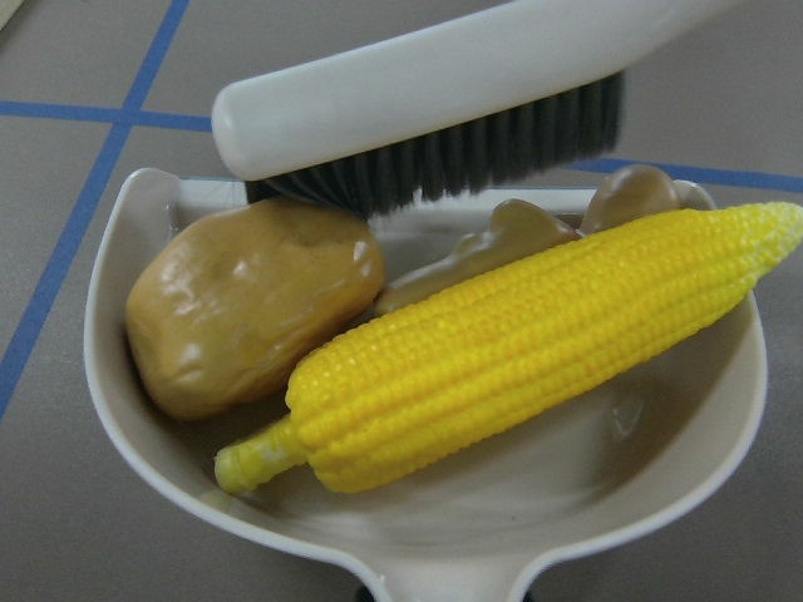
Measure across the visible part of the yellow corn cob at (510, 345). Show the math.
Physical size ≈ 4.6 cm
Edges: (479, 276), (541, 412)
Size in pixels = sqrt((541 - 479)^2 + (412 - 276)^2) = 149 px
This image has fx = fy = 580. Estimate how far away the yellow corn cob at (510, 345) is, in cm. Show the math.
Distance = focal length * physical size / size in pixels = 580 * 4.6 / 149 = 17.9 cm
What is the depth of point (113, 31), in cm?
33.3
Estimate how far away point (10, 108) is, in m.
0.30
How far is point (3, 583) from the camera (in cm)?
19.5
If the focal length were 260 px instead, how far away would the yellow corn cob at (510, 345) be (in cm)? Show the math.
Distance = focal length * physical size / size in pixels = 260 * 4.6 / 149 = 8.0 cm
